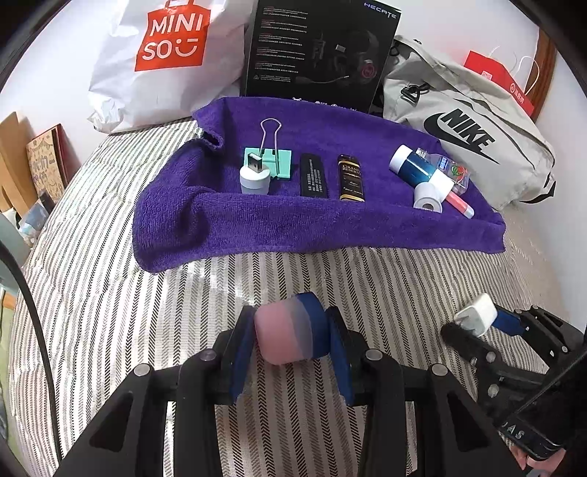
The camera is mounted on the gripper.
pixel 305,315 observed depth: 4.3 in
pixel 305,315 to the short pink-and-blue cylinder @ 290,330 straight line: 0.4 in
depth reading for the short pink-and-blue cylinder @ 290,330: 4.1 in
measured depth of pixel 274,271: 5.7 in
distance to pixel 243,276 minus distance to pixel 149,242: 1.2 in
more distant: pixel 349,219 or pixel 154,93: Pixel 154,93
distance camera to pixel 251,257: 5.9 in
